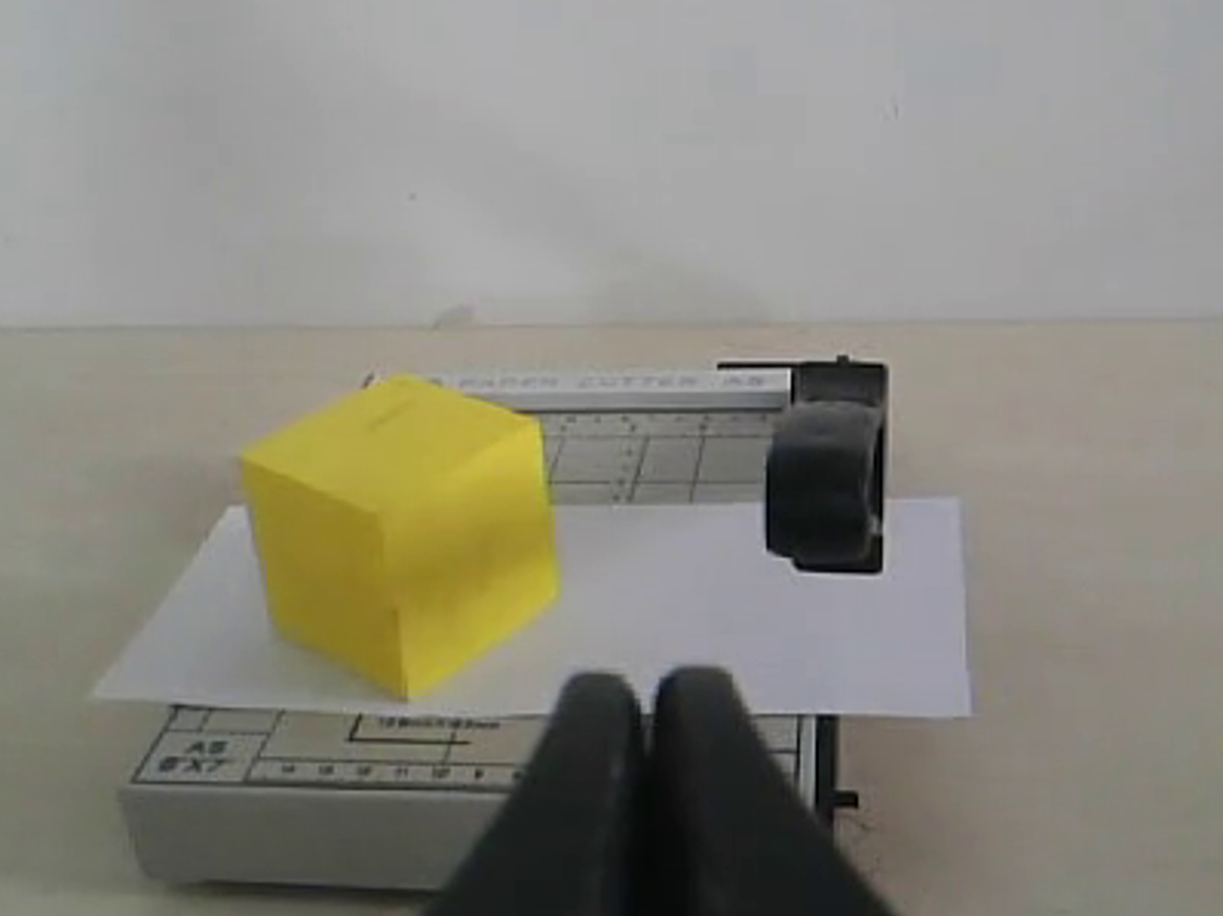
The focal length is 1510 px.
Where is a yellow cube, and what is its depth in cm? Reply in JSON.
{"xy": [403, 528], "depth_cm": 39.3}
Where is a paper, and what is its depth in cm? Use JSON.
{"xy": [669, 583], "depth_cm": 45.4}
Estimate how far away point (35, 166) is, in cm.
73.4
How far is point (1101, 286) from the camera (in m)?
0.682
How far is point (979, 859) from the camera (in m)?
0.397
